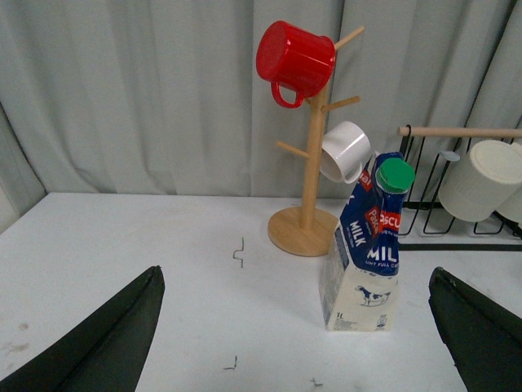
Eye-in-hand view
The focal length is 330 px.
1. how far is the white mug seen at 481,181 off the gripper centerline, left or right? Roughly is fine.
right by 11 inches
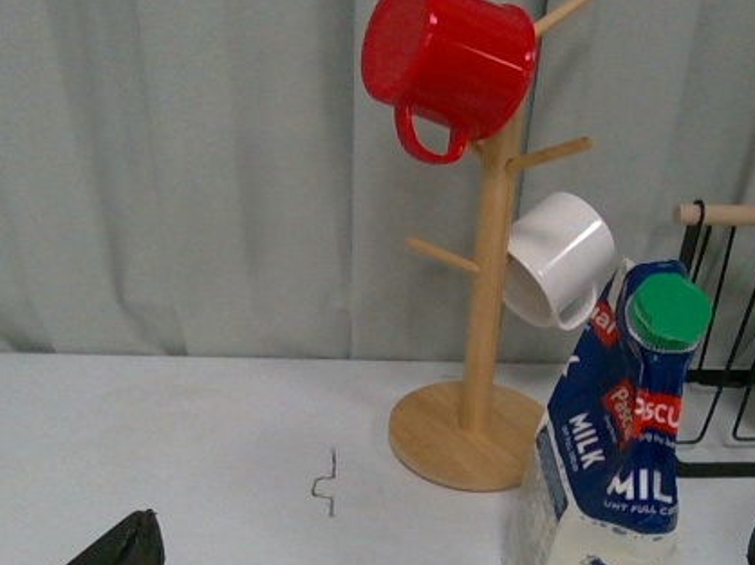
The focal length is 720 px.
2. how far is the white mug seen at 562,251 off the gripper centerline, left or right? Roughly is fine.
right by 4 inches
